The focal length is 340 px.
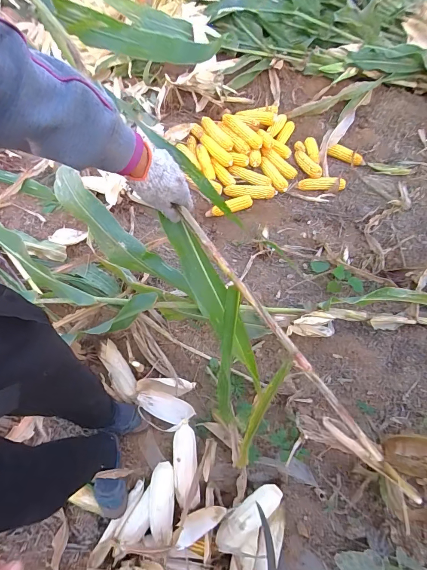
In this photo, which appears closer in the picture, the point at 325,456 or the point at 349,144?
the point at 325,456

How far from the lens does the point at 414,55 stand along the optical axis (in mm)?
1569

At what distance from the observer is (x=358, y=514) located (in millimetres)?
966

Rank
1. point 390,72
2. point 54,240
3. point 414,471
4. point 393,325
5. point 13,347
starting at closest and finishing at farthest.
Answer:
point 13,347 < point 414,471 < point 393,325 < point 54,240 < point 390,72

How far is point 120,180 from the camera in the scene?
4.652 feet

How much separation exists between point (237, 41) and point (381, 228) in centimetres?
115.7

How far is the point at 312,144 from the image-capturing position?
5.231 ft

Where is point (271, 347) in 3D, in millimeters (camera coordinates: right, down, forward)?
(201, 219, 1167)

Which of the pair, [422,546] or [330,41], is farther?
[330,41]

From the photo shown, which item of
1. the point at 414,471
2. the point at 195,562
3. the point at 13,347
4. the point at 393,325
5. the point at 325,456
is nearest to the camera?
the point at 13,347

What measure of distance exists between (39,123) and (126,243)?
62.9cm

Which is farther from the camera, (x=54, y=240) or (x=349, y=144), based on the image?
(x=349, y=144)

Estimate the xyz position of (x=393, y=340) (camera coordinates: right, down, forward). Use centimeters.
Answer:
(63.0, 19.5, 117.7)

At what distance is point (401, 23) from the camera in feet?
5.746

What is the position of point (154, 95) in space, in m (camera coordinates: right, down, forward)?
(-0.308, -0.995, 1.766)

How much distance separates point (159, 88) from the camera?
178.5cm

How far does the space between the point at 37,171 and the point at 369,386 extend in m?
1.561

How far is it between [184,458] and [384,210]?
50.11 inches

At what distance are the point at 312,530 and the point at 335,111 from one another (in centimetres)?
173.6

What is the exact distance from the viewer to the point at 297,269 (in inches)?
52.95

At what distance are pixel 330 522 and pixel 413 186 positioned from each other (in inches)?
55.95

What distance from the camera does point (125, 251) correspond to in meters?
0.970

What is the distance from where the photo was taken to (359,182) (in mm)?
1582
